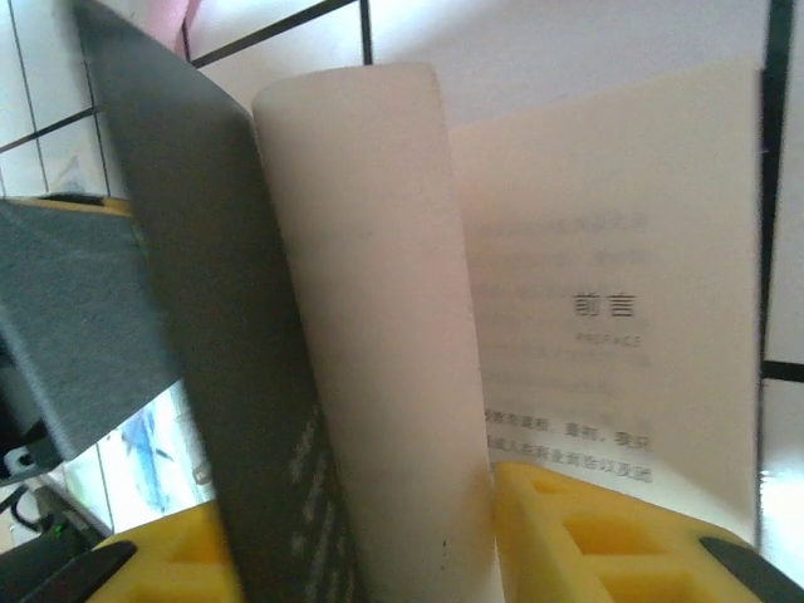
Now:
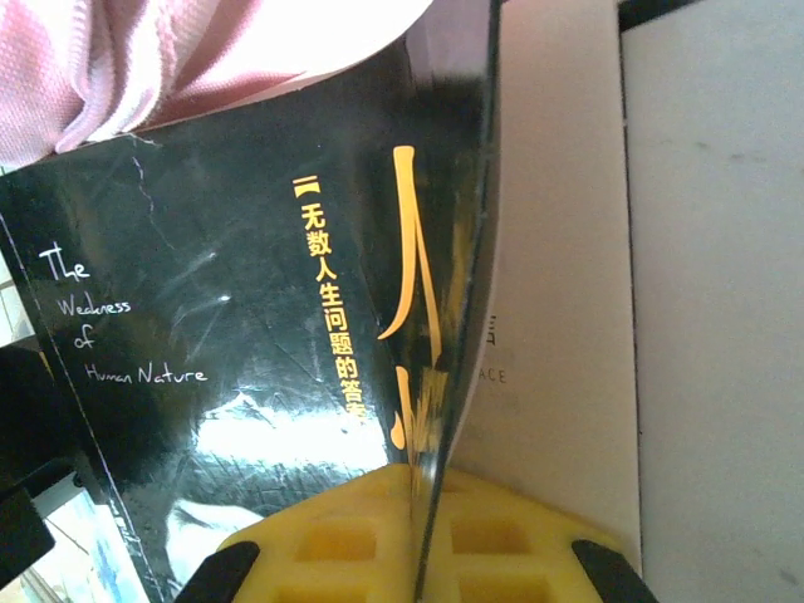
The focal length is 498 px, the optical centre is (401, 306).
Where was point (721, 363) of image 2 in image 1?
out of view
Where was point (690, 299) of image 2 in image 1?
out of view
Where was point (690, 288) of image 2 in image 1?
out of view
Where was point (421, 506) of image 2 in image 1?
on the gripper
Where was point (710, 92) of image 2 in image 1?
out of view
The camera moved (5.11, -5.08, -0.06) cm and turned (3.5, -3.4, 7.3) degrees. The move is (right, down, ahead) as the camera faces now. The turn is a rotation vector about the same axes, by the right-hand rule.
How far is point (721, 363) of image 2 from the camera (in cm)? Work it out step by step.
Same point in image 1: out of view, so can't triangulate
Depth ~ 6.8 cm
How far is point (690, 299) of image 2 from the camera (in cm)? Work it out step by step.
Same point in image 1: out of view, so can't triangulate
Depth ~ 6.9 cm
